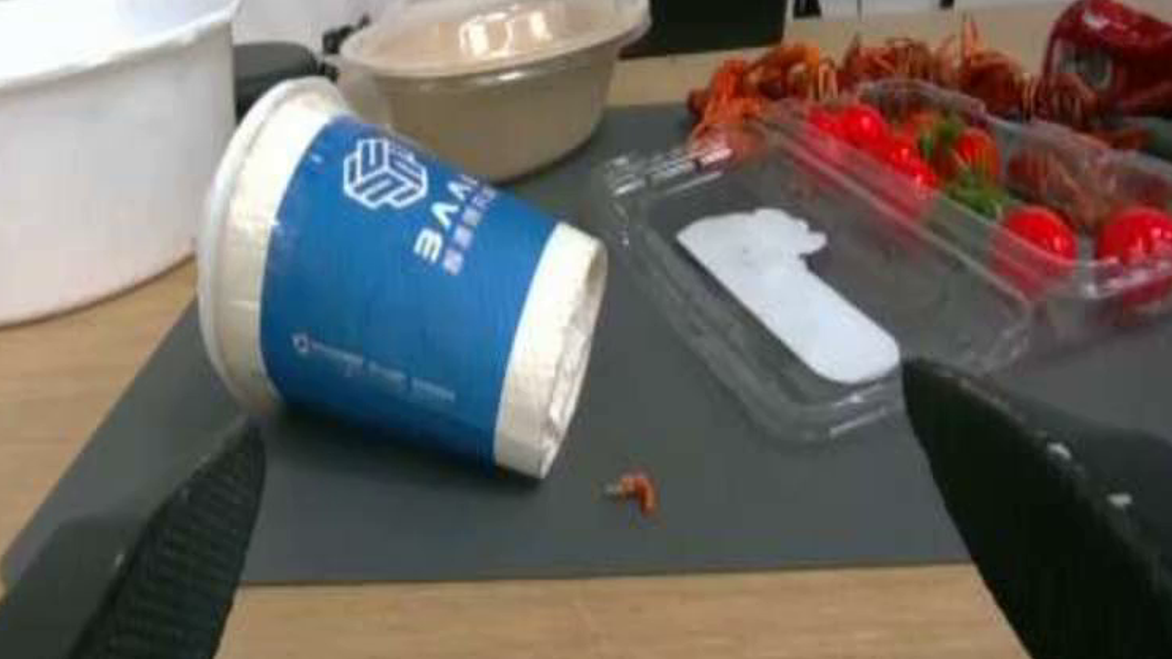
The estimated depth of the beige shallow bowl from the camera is 396 millimeters.
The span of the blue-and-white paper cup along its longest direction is 131 millimeters.
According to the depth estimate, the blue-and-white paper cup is 236 millimeters from the camera.
